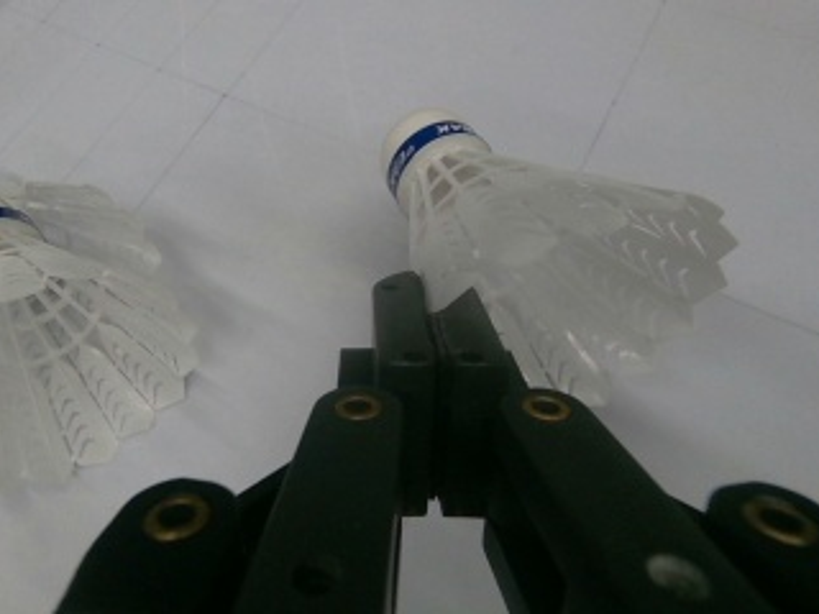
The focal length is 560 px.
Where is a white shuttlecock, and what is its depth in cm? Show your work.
Position in the image: (31, 326)
Edges: (13, 180), (44, 480)
Size in the image = √((44 − 13)² + (480 − 180)²) = 302 px
Actual size ≈ 8.7 cm
Depth = focal length × actual size ÷ size in the image = 560 × 8.7 ÷ 302 = 16.1 cm
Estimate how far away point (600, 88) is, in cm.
18.3
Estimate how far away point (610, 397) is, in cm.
13.8
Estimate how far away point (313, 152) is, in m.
0.182
